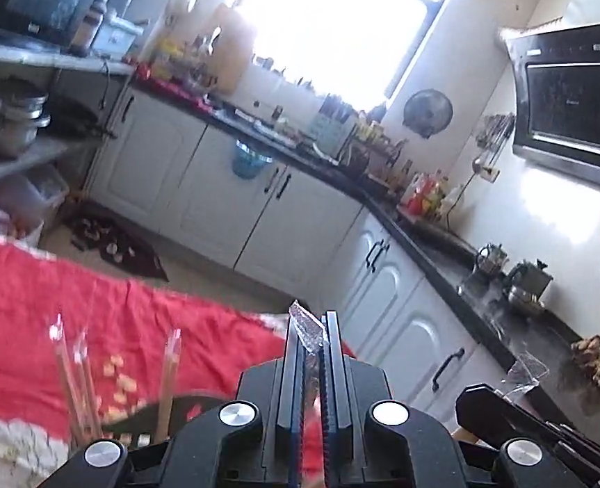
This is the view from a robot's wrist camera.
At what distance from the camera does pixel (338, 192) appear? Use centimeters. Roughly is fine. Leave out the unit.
200

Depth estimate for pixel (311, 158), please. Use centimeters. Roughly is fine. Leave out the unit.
210

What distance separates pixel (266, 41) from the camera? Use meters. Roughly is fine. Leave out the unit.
2.33

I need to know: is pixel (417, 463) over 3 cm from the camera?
yes

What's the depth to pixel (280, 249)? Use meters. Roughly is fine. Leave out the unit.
2.08

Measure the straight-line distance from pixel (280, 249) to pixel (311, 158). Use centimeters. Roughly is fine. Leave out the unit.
48

